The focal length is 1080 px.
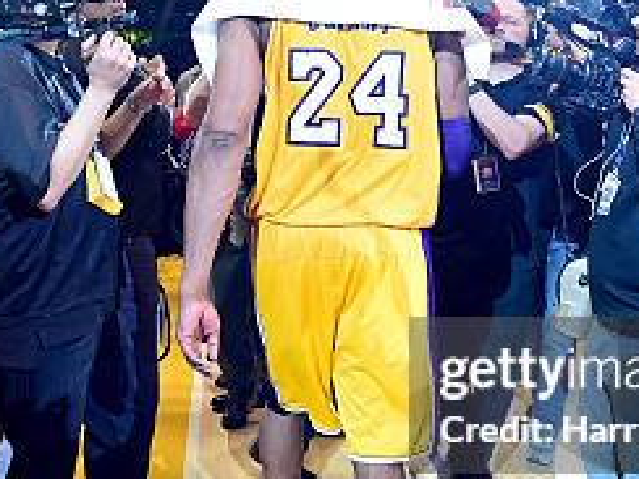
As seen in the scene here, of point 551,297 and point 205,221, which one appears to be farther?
point 551,297

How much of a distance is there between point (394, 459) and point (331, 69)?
113 cm

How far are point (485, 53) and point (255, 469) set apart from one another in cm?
209

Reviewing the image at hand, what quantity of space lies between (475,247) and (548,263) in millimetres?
853

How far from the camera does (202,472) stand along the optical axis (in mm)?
4587

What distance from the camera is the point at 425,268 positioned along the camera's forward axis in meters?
3.25

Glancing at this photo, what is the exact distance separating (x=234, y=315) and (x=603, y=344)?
205 centimetres

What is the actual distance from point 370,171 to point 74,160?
843 mm

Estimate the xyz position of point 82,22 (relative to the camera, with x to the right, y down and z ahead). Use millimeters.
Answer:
(-691, -633, 3111)

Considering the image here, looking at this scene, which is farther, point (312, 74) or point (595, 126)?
point (595, 126)

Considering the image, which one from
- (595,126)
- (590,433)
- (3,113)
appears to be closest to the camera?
(3,113)

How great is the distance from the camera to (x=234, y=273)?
16.9ft

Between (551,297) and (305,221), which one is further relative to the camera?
(551,297)

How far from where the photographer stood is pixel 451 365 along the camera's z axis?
458 cm

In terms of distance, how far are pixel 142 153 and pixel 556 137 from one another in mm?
1712

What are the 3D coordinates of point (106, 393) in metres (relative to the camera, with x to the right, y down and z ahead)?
(-0.67, 0.48, 3.35)

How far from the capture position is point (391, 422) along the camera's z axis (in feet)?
10.3

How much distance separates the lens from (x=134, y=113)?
361 centimetres

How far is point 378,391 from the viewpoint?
313cm

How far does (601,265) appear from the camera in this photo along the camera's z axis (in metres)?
3.49

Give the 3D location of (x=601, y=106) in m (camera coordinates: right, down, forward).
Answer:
(0.99, -0.47, 3.89)

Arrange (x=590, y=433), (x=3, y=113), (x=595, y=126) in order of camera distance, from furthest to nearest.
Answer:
1. (x=595, y=126)
2. (x=590, y=433)
3. (x=3, y=113)

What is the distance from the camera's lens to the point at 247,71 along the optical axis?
10.2 ft
